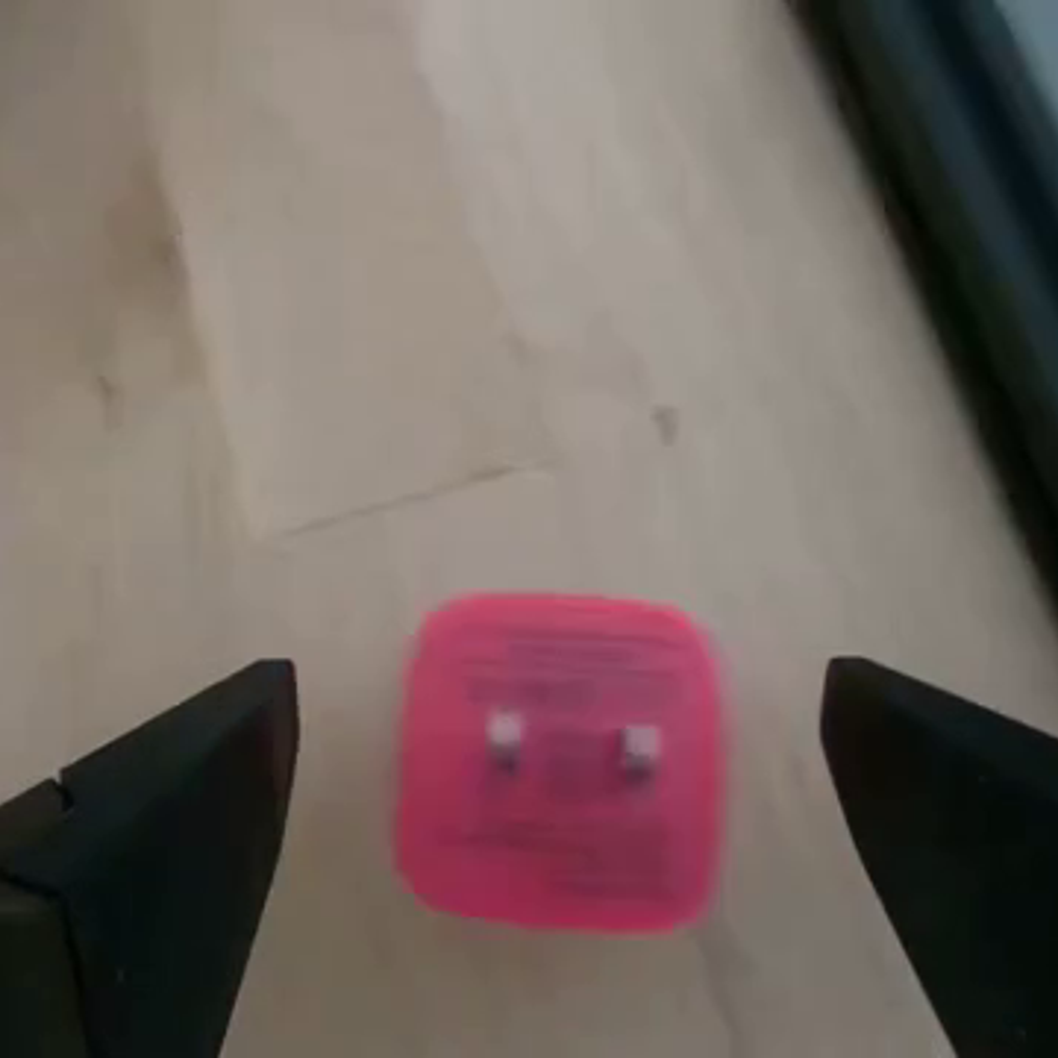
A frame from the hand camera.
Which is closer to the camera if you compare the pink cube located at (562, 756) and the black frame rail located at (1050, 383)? the pink cube
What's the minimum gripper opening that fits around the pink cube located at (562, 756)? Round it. roughly 3 centimetres
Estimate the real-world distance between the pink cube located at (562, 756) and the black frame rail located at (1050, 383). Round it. roughly 9 centimetres
